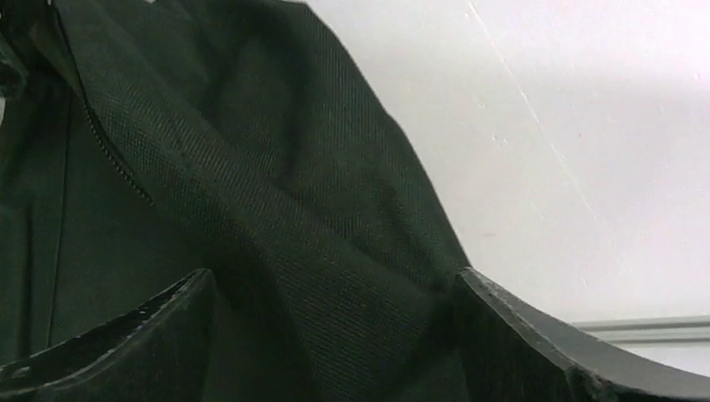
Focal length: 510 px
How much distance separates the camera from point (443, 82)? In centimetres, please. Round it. I'd say 63 cm.
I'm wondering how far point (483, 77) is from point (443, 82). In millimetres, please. Roughly 49 mm in a straight line.
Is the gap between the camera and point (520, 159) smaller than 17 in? No.
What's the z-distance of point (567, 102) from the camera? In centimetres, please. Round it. The depth is 58 cm.
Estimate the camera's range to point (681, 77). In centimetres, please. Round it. Approximately 51 cm.
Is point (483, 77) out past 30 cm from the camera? Yes.
